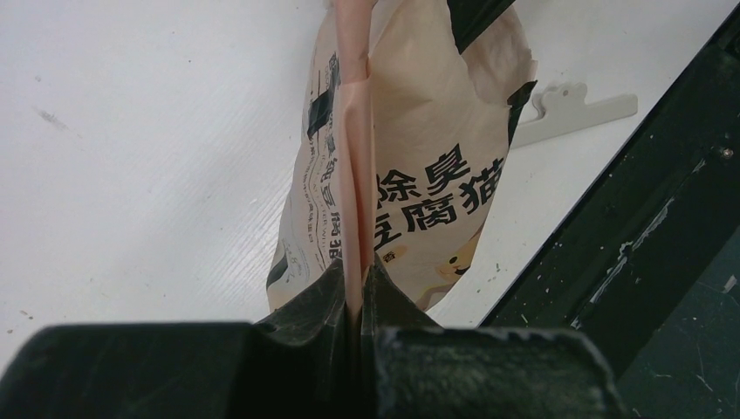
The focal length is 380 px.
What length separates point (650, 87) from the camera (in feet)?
1.216

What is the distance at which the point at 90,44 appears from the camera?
1.141ft

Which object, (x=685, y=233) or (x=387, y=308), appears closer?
(x=387, y=308)

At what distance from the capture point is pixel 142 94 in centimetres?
34.9

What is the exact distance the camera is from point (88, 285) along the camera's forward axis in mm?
343

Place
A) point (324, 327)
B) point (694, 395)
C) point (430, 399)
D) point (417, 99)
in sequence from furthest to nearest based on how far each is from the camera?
point (694, 395), point (417, 99), point (324, 327), point (430, 399)

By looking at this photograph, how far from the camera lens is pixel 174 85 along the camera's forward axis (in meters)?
0.350

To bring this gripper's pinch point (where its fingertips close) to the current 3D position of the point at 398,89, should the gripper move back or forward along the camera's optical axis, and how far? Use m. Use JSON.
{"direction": "back", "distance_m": 0.018}

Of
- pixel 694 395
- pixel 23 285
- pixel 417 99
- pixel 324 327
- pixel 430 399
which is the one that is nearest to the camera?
pixel 430 399

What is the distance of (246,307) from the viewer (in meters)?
0.349

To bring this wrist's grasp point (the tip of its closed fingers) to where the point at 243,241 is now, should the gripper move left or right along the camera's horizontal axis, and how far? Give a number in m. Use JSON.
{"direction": "left", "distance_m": 0.117}

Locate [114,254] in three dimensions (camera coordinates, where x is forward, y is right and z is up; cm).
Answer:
(34.5, -23.9, -3.7)

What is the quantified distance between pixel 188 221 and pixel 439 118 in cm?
28.5

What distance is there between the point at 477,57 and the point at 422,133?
5.7 centimetres

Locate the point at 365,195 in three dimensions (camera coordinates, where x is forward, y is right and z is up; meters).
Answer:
(0.118, -0.003, 0.006)

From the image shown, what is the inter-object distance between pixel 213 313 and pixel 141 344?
13.78 inches

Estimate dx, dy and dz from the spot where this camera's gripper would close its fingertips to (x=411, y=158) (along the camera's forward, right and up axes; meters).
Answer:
(0.010, 0.020, 0.040)

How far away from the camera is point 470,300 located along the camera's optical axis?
35.9cm

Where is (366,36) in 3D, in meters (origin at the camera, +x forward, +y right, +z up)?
(0.116, -0.003, 0.055)

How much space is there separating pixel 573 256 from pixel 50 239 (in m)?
0.490

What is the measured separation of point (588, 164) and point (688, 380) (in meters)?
0.229

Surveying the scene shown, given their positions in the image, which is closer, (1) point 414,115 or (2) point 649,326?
(1) point 414,115

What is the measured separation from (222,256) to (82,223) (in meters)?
0.131

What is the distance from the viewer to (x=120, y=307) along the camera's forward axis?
34.4 cm

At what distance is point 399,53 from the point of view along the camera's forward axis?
0.407ft

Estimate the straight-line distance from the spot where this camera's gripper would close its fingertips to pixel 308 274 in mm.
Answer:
56

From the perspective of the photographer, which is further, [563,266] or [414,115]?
[563,266]
